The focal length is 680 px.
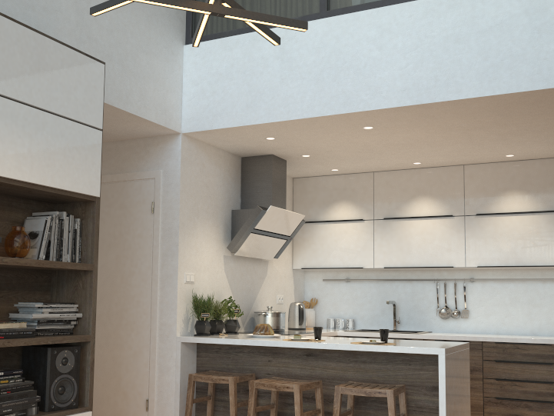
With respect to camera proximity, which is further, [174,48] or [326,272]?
[326,272]

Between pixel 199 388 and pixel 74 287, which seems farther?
pixel 199 388

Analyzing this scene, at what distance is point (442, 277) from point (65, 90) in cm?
426

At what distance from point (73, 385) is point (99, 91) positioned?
1.65 m

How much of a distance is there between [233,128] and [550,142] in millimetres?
2511

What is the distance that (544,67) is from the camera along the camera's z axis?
4.16 meters

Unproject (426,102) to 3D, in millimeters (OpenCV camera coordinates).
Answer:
(956, -675, 4447)

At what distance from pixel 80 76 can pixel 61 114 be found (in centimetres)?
28

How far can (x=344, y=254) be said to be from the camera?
6.76m

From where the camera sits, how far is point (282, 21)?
217cm

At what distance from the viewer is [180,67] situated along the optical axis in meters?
5.29

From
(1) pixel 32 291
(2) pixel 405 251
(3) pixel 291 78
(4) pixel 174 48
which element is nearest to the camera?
(1) pixel 32 291

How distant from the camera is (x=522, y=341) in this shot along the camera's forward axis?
569 cm

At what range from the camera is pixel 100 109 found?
12.8ft

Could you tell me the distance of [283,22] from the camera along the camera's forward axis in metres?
2.17

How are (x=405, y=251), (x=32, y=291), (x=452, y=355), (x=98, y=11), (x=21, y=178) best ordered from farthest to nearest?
1. (x=405, y=251)
2. (x=452, y=355)
3. (x=32, y=291)
4. (x=21, y=178)
5. (x=98, y=11)

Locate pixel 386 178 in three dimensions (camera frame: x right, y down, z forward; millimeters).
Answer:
(1057, -289, 6677)

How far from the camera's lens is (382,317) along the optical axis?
684cm

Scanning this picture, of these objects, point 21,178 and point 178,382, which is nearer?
point 21,178

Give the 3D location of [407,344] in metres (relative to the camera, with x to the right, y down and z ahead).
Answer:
(0.86, 0.90, 4.49)

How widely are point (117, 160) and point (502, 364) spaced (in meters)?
3.62

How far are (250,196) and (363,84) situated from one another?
5.76ft

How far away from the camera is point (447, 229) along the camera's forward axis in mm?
6356
